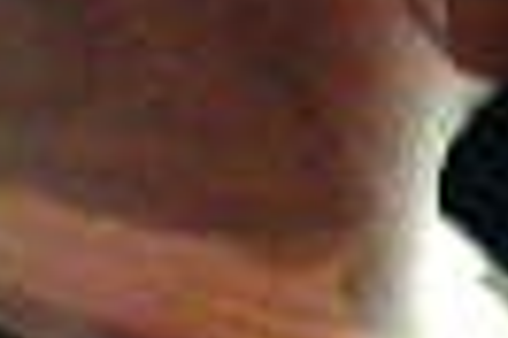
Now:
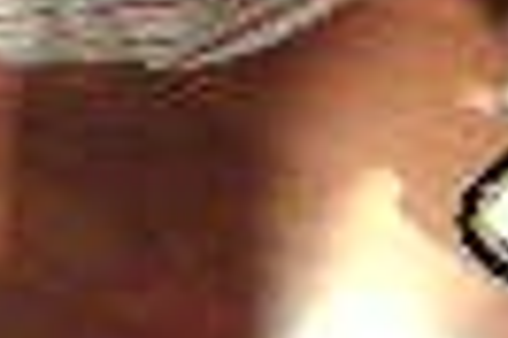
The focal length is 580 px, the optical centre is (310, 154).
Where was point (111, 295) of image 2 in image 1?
[66, 136]
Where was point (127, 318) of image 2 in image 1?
[103, 175]
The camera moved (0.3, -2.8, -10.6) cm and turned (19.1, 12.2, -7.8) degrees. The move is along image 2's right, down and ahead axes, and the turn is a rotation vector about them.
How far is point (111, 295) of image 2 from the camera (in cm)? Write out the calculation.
Match in image 1: (66, 136)
Lens distortion: too large to triangulate
Depth by eye ≈ 19.2 cm
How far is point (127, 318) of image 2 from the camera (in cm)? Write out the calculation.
Match in image 1: (103, 175)
Lens distortion: too large to triangulate
Depth by eye ≈ 19.3 cm
